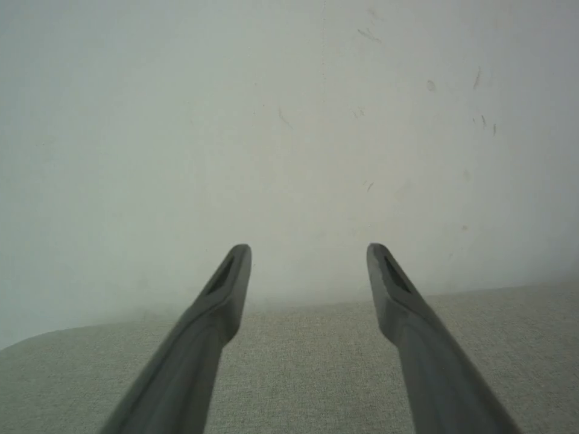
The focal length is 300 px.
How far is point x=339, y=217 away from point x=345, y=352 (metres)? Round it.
0.20 metres.
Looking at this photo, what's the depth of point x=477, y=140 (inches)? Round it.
15 inches.
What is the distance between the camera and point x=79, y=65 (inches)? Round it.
14 inches.
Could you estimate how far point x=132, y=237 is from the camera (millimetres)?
463 millimetres.
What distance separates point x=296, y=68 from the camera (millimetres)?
360 millimetres.
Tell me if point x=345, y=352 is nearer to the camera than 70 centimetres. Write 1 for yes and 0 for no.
1
